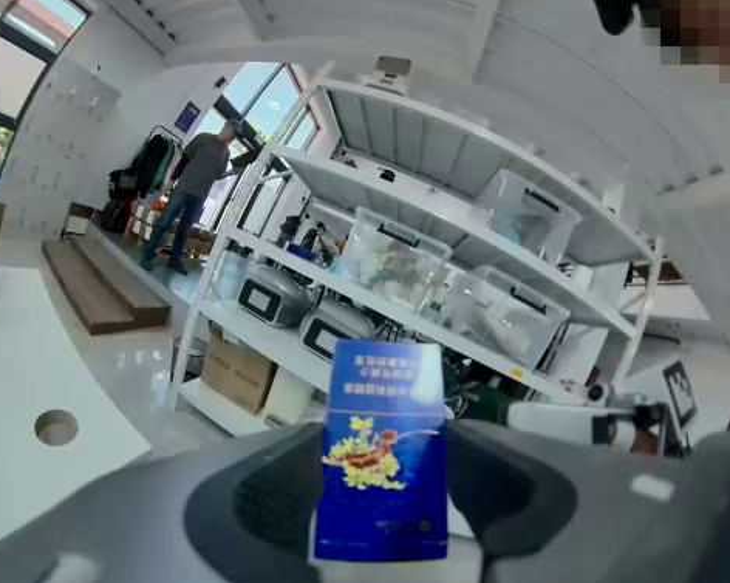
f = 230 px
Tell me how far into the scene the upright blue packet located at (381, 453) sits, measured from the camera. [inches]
3.4 inches from the camera.
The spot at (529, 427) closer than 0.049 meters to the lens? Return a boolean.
false
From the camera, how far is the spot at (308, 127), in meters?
5.888 meters.
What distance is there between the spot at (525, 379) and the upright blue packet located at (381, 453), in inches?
Roughly 38.4 inches in a straight line.
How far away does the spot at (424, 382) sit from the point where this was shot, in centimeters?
Approximately 9.8 centimeters.
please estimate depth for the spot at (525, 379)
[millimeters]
Roughly 775 millimeters from the viewpoint.
